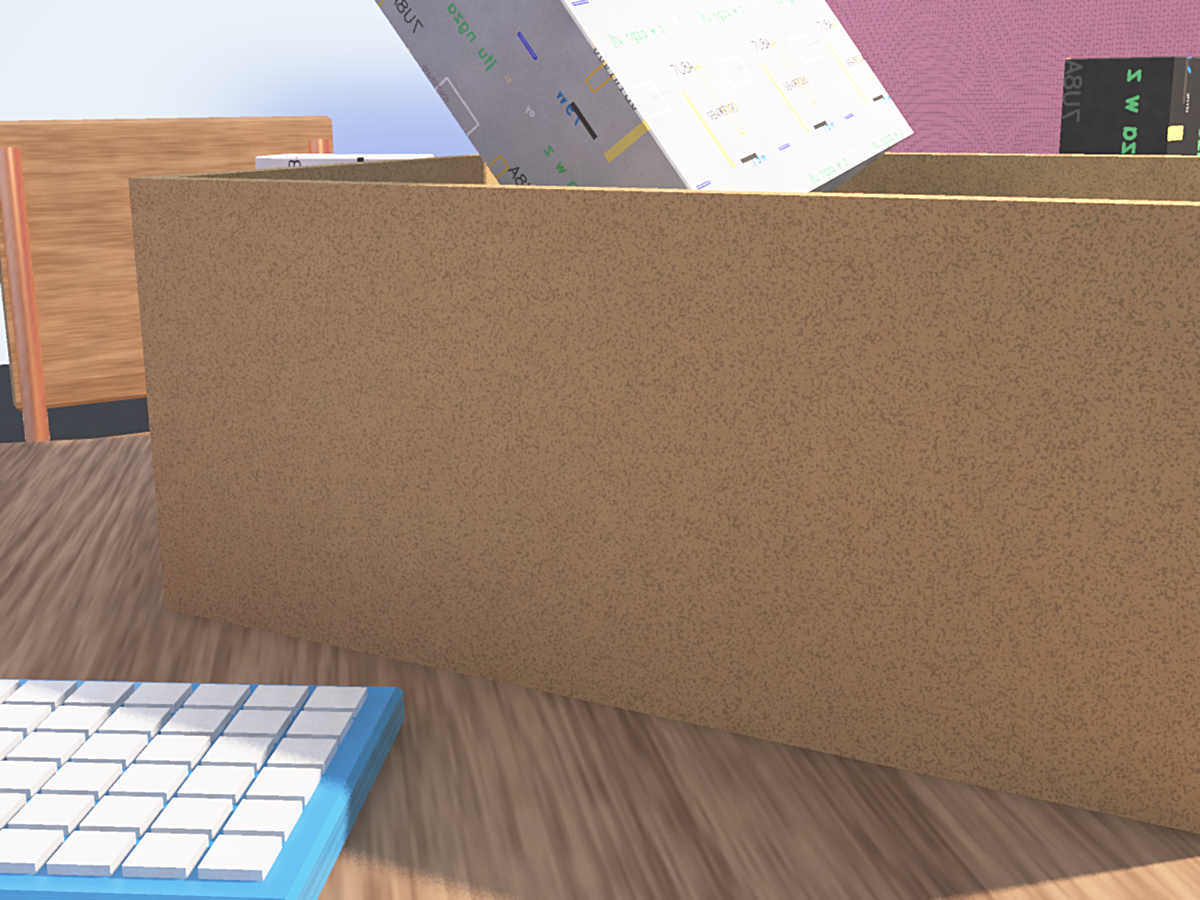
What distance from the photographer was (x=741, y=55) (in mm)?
544

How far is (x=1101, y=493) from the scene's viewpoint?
0.387 m

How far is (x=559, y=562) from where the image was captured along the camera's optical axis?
1.568ft

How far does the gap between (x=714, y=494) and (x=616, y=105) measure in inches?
5.20

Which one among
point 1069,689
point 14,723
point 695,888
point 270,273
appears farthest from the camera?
point 270,273

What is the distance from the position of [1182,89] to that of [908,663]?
51.6 cm

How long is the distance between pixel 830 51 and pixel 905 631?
29.1 centimetres

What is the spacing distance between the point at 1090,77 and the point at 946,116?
3.751 meters

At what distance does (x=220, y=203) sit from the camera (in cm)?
51.6

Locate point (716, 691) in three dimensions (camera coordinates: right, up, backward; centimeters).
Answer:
(3.7, -7.7, -45.9)

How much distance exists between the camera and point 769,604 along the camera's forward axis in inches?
17.45

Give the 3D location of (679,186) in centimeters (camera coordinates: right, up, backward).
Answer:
(2.6, 8.6, -46.9)

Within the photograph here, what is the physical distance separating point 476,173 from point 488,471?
0.273 metres

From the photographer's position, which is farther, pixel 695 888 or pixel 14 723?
pixel 14 723

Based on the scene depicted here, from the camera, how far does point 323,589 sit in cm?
53.2

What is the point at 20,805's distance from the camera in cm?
38.6

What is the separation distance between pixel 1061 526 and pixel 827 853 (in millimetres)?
110

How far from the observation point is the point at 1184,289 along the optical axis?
0.366 metres

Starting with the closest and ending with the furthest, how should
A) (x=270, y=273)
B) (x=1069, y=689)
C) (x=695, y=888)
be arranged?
(x=695, y=888) → (x=1069, y=689) → (x=270, y=273)

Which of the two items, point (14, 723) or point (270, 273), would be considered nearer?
point (14, 723)

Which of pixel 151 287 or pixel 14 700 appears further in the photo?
pixel 151 287

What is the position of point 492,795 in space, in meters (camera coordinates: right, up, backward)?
(-0.031, -0.101, -0.421)

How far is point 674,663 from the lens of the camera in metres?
0.465
